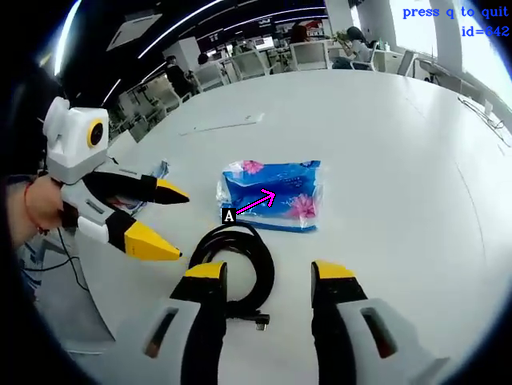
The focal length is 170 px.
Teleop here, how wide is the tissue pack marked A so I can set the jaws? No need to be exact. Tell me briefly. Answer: Maybe 14 cm.
